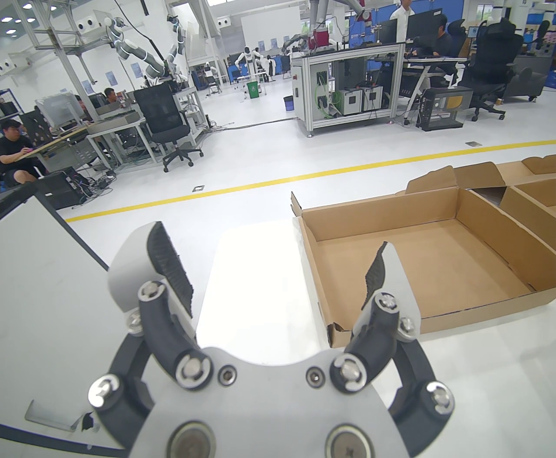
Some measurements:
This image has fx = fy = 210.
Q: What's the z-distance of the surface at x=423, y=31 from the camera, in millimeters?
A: 2274 millimeters
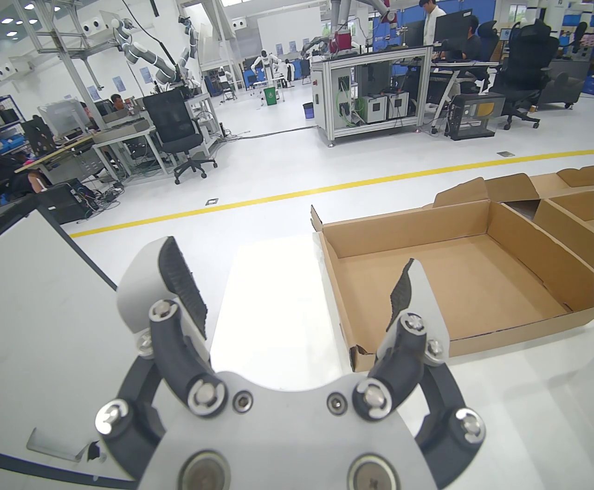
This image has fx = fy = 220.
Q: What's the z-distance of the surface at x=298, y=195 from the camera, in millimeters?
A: 2118 millimeters
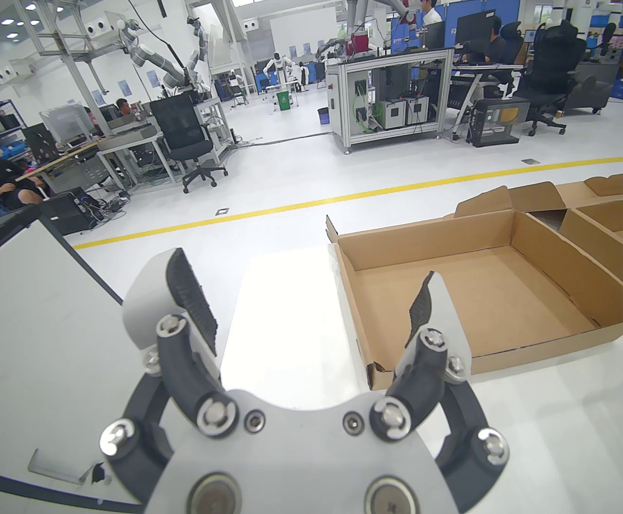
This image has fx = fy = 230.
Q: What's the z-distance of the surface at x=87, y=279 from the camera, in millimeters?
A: 477 millimeters
